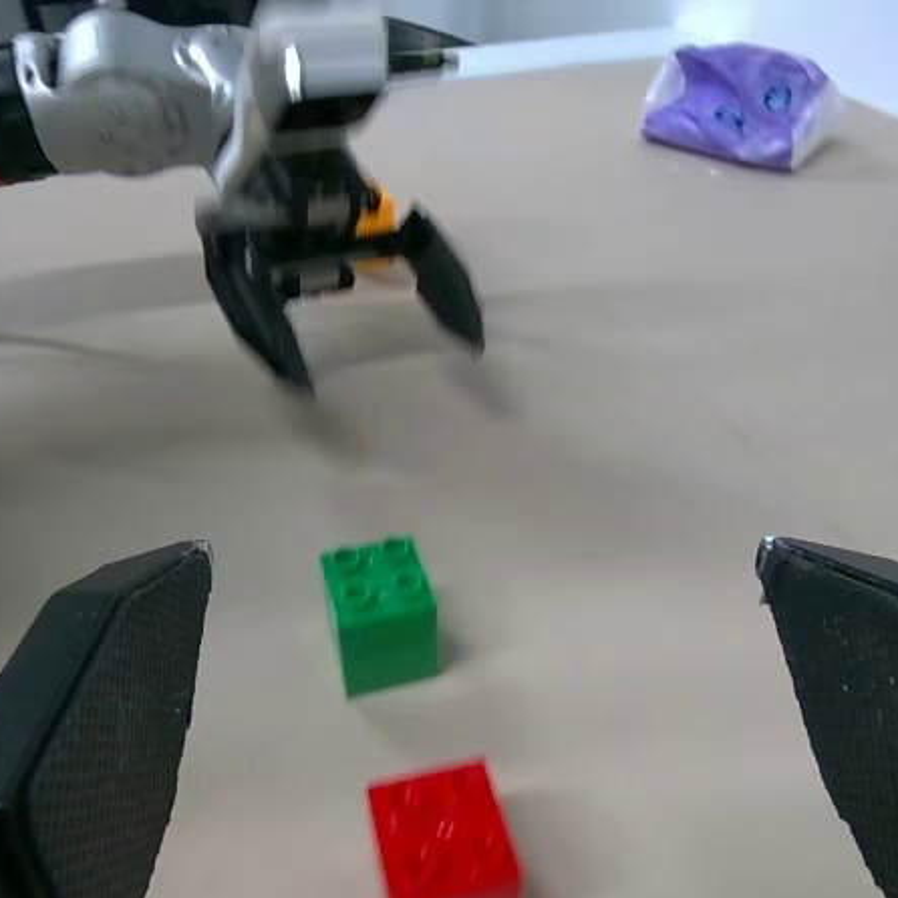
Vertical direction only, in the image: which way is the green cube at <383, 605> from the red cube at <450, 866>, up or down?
up
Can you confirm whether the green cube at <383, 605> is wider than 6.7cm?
no
